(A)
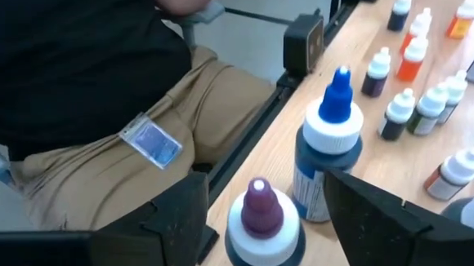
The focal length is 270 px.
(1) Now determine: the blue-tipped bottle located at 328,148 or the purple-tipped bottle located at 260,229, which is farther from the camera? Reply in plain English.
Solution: Probably the blue-tipped bottle.
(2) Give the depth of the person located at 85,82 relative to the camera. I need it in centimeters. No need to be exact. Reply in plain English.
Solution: The depth is 47 centimetres.
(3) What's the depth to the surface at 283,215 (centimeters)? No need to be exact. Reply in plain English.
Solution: I'd say 9 centimetres.
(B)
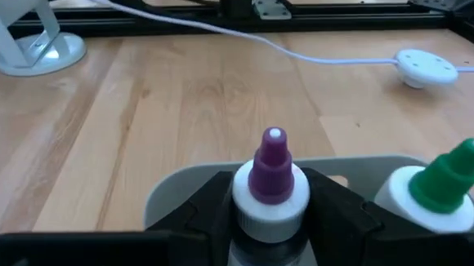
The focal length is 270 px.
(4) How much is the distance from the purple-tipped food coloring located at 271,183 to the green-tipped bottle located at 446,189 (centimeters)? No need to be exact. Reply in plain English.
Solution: About 5 centimetres, straight-line.
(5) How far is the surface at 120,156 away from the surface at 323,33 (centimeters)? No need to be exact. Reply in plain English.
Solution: The distance is about 35 centimetres.
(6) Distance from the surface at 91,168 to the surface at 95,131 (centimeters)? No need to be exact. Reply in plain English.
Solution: Straight line: 5 centimetres.
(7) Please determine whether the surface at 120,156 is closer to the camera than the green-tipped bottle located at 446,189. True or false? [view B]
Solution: False.
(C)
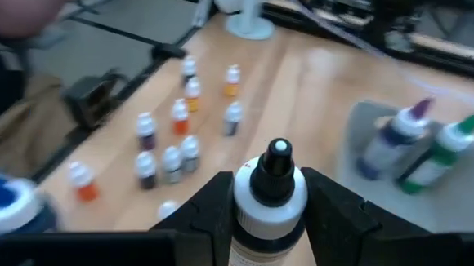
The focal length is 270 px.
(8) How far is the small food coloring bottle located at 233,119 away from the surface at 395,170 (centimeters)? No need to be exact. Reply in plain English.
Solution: Just about 21 centimetres.
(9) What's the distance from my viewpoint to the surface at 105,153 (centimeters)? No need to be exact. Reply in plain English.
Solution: Looks like 31 centimetres.
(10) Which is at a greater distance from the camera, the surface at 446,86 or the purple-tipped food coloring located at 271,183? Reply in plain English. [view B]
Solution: The surface at 446,86 sits farther back.
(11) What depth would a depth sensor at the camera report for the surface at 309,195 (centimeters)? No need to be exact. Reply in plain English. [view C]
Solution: Estimated at 9 centimetres.
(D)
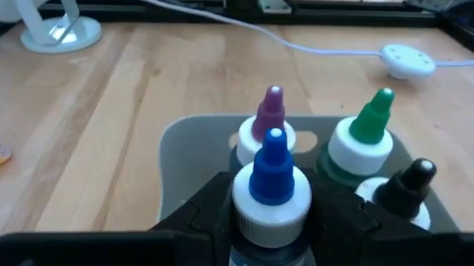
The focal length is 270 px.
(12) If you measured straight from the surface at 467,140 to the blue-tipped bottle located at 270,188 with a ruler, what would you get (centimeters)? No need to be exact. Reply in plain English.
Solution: The distance is about 30 centimetres.
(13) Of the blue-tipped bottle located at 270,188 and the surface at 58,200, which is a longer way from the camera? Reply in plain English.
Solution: It would be the surface at 58,200.
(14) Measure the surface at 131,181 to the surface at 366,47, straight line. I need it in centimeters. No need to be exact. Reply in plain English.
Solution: I'd say 39 centimetres.
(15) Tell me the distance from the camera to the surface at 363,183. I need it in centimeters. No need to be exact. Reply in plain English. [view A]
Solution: 9 centimetres from the camera.
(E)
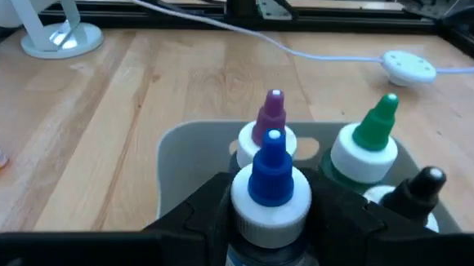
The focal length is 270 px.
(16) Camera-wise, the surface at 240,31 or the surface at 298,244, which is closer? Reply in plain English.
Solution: The surface at 298,244 sits closer.
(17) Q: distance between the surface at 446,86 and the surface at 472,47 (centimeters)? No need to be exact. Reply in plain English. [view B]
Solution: I'd say 14 centimetres.
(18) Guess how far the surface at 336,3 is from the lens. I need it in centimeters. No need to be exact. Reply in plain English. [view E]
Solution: It's about 56 centimetres away.
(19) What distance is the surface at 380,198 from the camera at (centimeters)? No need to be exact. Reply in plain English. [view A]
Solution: 7 centimetres, roughly.
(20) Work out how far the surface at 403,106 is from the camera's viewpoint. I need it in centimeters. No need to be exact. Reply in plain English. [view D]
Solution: Roughly 31 centimetres from the viewpoint.
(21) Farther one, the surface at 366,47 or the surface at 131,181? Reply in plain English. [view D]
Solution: Farther: the surface at 366,47
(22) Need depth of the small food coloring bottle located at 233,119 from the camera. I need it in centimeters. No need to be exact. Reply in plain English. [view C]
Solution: Maybe 33 centimetres.
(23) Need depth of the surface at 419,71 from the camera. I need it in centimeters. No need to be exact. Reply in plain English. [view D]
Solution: About 32 centimetres.
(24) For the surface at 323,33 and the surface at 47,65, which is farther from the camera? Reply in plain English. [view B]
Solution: The surface at 323,33 is further away.
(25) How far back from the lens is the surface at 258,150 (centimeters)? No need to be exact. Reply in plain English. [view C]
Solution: The depth is 34 centimetres.
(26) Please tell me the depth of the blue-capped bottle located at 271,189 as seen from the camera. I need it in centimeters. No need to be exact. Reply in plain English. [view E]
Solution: The depth is 8 centimetres.
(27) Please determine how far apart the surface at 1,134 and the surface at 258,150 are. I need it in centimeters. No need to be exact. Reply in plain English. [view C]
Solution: Roughly 53 centimetres.
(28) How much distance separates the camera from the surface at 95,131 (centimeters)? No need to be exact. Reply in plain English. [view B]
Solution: Around 25 centimetres.
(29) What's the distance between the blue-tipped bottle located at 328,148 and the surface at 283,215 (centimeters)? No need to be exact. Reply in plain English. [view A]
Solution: Around 5 centimetres.
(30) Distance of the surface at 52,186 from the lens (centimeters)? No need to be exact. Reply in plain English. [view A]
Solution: It's about 49 centimetres away.
